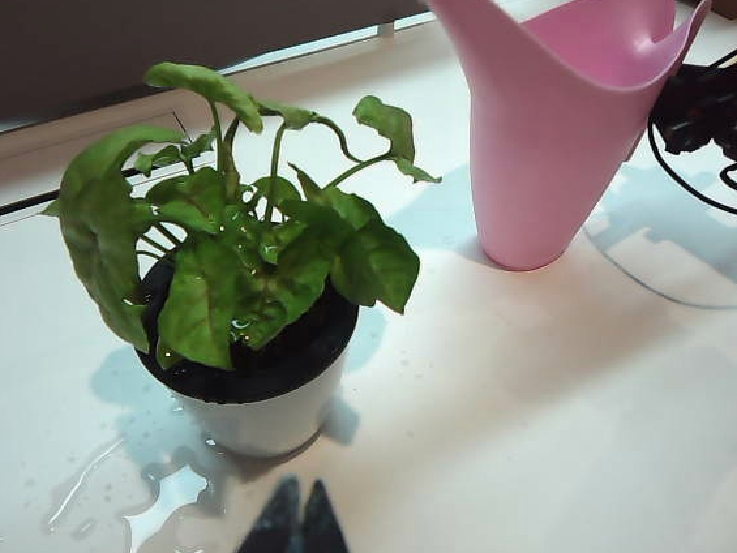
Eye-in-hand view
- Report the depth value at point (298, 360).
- 32.6 cm
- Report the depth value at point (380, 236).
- 28.1 cm
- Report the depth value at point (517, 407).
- 45.5 cm
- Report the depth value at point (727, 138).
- 45.7 cm
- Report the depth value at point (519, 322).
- 50.9 cm
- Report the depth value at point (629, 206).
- 60.9 cm
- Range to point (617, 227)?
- 58.8 cm
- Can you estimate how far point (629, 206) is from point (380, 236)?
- 42.2 cm
